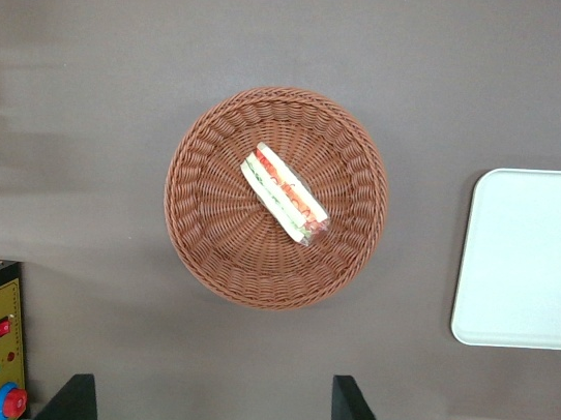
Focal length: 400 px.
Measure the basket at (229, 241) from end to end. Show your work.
Real size ~ 29.3 cm
Edge pixels: (275, 87), (275, 308)
Size in the image = 308 - 87 = 221 px
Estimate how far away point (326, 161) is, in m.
0.555
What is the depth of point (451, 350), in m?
0.627
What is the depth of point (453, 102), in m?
0.547
